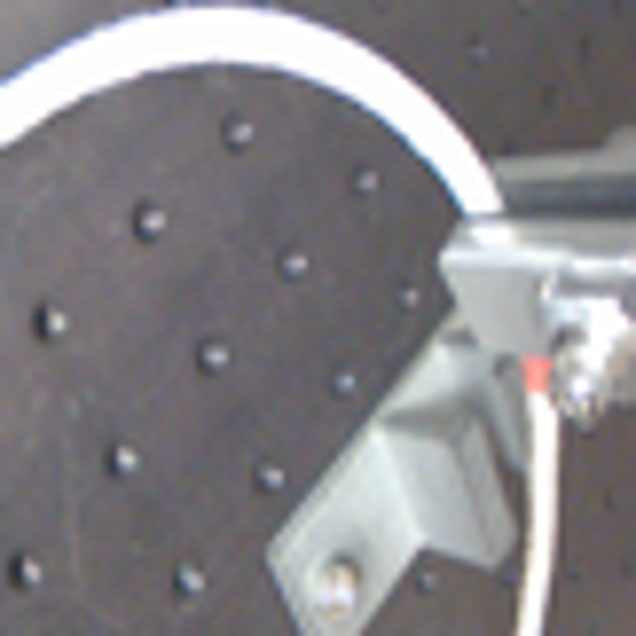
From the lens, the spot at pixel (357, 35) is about 7.5 inches away.
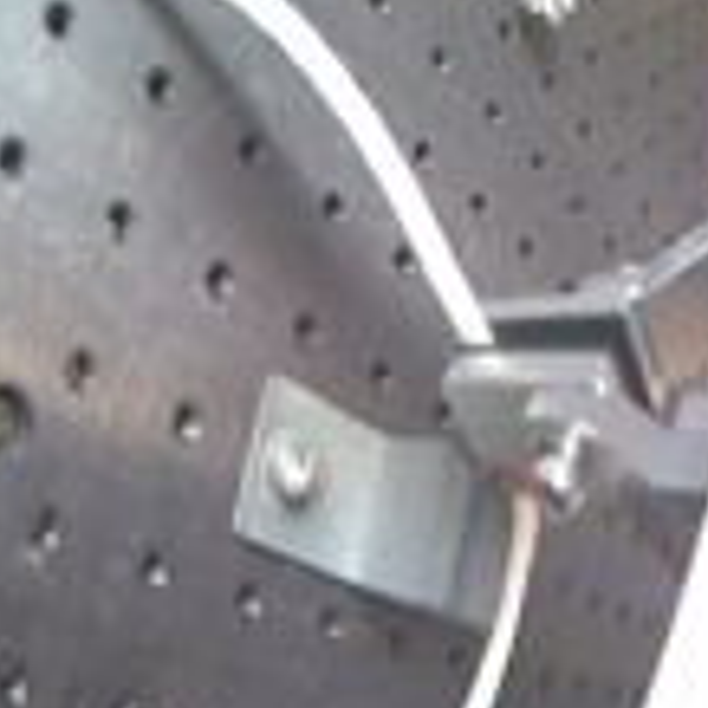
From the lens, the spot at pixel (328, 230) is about 6.6 inches away.
